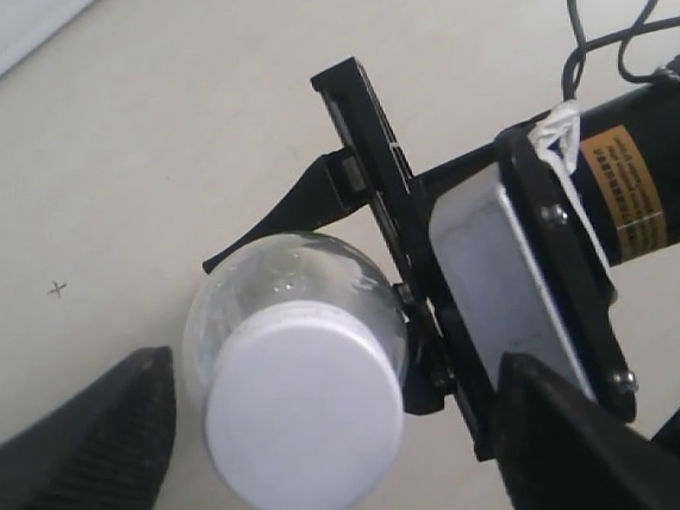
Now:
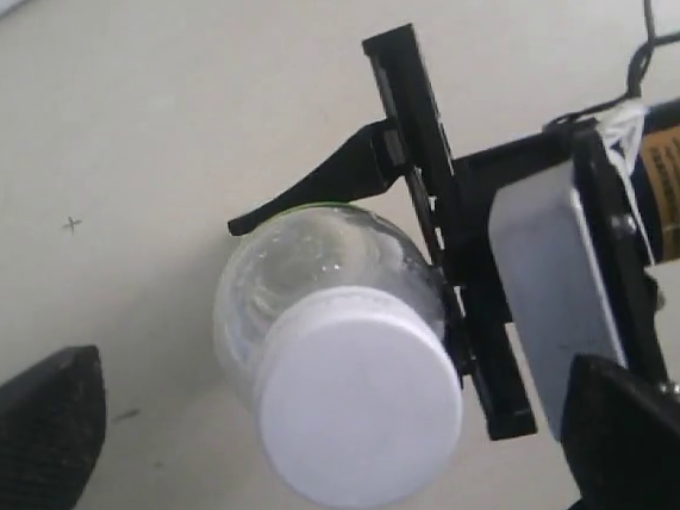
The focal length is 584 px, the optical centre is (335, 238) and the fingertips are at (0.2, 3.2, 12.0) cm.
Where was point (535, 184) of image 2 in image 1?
[467, 186]
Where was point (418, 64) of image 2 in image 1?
[365, 93]
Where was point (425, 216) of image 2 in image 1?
[393, 240]
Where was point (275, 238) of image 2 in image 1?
[232, 267]
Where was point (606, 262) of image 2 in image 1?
[542, 254]
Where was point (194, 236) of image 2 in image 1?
[174, 284]
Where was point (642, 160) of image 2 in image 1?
[586, 161]
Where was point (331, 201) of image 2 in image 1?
[295, 230]
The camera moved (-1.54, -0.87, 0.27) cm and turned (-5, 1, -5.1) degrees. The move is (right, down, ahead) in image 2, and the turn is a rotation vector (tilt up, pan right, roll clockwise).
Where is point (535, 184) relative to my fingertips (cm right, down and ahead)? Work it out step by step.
Same point in image 1: (467, 186)
Lens distortion: small
Corrected for the turn = (467, 186) rotated by (5, -1, 5.1) degrees = (464, 146)
Disparity in x = 464 − 535 = -71 px
Pixels from centre = 464 − 335 = 129 px
Depth = (focal length × move right − pixels from centre × move ahead) / disparity = (584 × (-1.54) − 129 × 0.27) / (-71) = (-899.36 − 34.83) / (-71) = -934.19 / (-71) = 13.2 cm
Right of the camera = (x − centre x) × depth / focal length = (535 − 335) × 13.2 / 584 = 4.5 cm
Down from the camera = (y − centre y) × depth / focal length = (184 − 238) × 13.2 / 584 = -1.2 cm
From the fingertips = (right, down, depth) − fingertips = (4.5, -1.2, 13.2) − (0.2, 3.2, 12.0) = (4.3, -4.4, 1.2) cm
If I closed now, would that point be between the fingertips? no
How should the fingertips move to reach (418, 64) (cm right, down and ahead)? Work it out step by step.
Same point in image 1: (365, 93)
Lens distortion: small
Corrected for the turn = (365, 93) rotated by (5, -1, 5.1) degrees = (371, 41)
Disparity in x = 371 − 418 = -47 px
Pixels from centre = 371 − 335 = 36 px
Depth = (focal length × move right − pixels from centre × move ahead) / disparity = (584 × (-1.54) − 36 × 0.27) / (-47) = (-899.36 − 9.72) / (-47) = -909.08 / (-47) = 19.3 cm
Right of the camera = (x − centre x) × depth / focal length = (418 − 335) × 19.3 / 584 = 2.7 cm
Down from the camera = (y − centre y) × depth / focal length = (64 − 238) × 19.3 / 584 = -5.8 cm
From the fingertips = (right, down, depth) − fingertips = (2.7, -5.8, 19.3) − (0.2, 3.2, 12.0) = (2.5, -9.0, 7.3) cm
If I closed now, would that point be between the fingertips? no
